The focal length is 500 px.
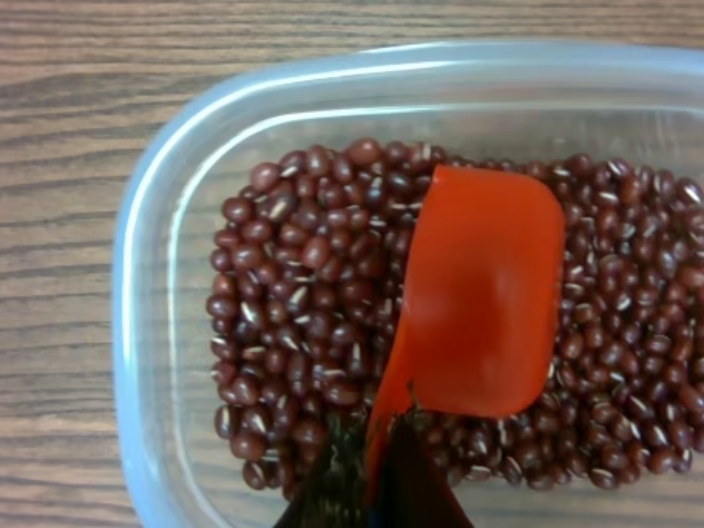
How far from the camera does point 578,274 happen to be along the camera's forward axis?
0.433ft

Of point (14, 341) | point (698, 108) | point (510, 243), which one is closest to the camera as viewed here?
point (510, 243)

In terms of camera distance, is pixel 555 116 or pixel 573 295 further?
pixel 555 116

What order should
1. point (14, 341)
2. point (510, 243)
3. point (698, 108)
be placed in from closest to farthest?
1. point (510, 243)
2. point (698, 108)
3. point (14, 341)

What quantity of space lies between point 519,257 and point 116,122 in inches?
5.59

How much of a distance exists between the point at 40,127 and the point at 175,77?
0.05 meters

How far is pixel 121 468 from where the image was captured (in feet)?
0.59

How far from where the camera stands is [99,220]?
178 millimetres

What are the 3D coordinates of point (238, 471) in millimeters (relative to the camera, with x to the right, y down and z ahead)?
(-39, 72, 176)

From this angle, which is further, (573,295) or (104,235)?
(104,235)

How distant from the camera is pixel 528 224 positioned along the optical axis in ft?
0.38

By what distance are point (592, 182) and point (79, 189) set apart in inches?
6.52

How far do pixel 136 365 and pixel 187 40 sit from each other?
0.12 meters

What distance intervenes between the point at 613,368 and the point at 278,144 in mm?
123

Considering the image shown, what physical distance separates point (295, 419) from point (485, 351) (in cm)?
5.0

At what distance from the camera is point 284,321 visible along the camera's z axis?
12.9cm

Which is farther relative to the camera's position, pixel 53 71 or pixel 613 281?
pixel 53 71

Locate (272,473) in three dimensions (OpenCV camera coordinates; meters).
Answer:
(-0.020, 0.052, 0.127)

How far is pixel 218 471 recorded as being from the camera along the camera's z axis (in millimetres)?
177

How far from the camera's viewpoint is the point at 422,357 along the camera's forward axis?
114 mm

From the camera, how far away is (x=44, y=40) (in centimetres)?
17.7

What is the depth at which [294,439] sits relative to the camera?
0.413ft

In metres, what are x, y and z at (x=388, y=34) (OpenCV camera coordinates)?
(0.013, -0.077, 0.168)
